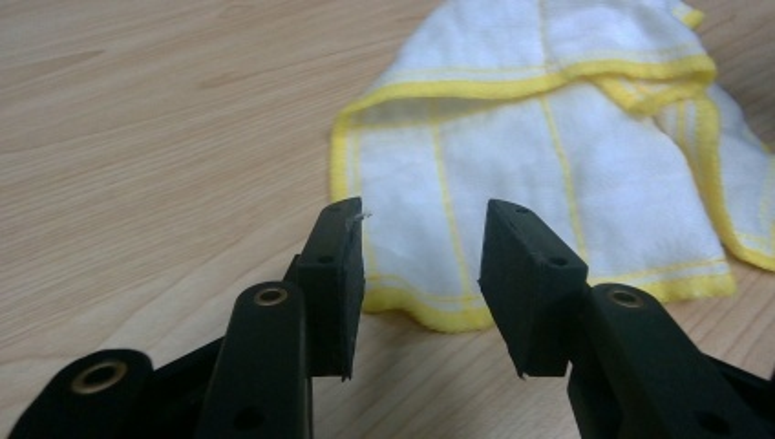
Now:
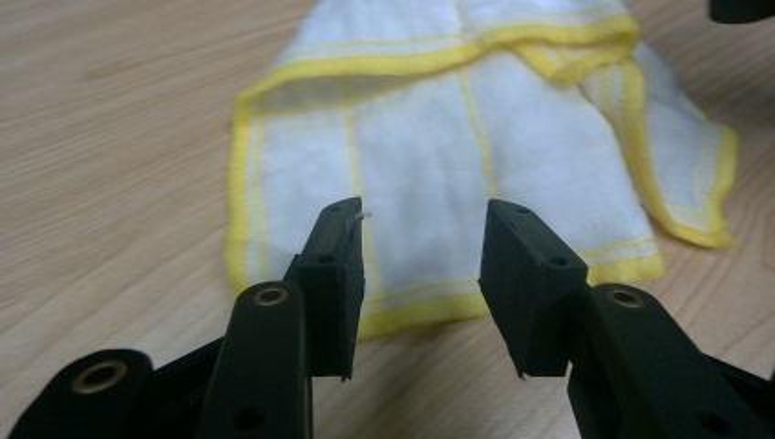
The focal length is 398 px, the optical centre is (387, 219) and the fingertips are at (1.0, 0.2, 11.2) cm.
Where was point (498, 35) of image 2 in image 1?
[580, 68]
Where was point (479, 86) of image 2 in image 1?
[561, 113]
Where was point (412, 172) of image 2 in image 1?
[497, 187]
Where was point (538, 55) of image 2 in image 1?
[617, 88]
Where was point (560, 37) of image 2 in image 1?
[638, 72]
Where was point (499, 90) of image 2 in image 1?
[580, 118]
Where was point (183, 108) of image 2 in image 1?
[285, 118]
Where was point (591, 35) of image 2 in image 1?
[668, 72]
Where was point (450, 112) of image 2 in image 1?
[533, 135]
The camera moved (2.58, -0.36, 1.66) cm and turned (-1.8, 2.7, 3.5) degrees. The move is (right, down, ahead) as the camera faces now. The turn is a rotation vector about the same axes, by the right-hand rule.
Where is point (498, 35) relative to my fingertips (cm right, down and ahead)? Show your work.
In image 1: (580, 68)
Lens distortion: small
Without the rotation = (580, 68) rotated by (1.8, -2.7, -3.5) degrees = (550, 46)
Disparity in x = 550 - 498 = 52 px
Pixels from centre = 550 - 387 = 163 px
Depth = (focal length * move right - pixels from centre * move ahead) / disparity = (398 * 2.58 - 163 * 1.66) / 52 = (1026.84 - 270.58) / 52 = 756.26 / 52 = 14.5 cm
Right of the camera = (x - centre x) * depth / focal length = (498 - 387) * 14.5 / 398 = 4.0 cm
Down from the camera = (y - centre y) * depth / focal length = (35 - 219) * 14.5 / 398 = -6.7 cm
Offset = (right, down, depth) - fingertips = (4.0, -6.7, 14.5) - (1.0, 0.2, 11.2) = (3.0, -6.9, 3.3) cm
Is that point where the fingertips would close? no
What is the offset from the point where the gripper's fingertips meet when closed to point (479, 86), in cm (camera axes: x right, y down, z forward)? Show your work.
In image 1: (561, 113)
Lens distortion: small
Without the rotation = (561, 113) rotated by (1.8, -2.7, -3.5) degrees = (534, 92)
Disparity in x = 534 - 479 = 55 px
Pixels from centre = 534 - 387 = 147 px
Depth = (focal length * move right - pixels from centre * move ahead) / disparity = (398 * 2.58 - 147 * 1.66) / 55 = (1026.84 - 244.02) / 55 = 782.82 / 55 = 14.2 cm
Right of the camera = (x - centre x) * depth / focal length = (479 - 387) * 14.2 / 398 = 3.3 cm
Down from the camera = (y - centre y) * depth / focal length = (86 - 219) * 14.2 / 398 = -4.7 cm
Offset = (right, down, depth) - fingertips = (3.3, -4.7, 14.2) - (1.0, 0.2, 11.2) = (2.3, -4.9, 3.0) cm
Is that point where the fingertips would close? no
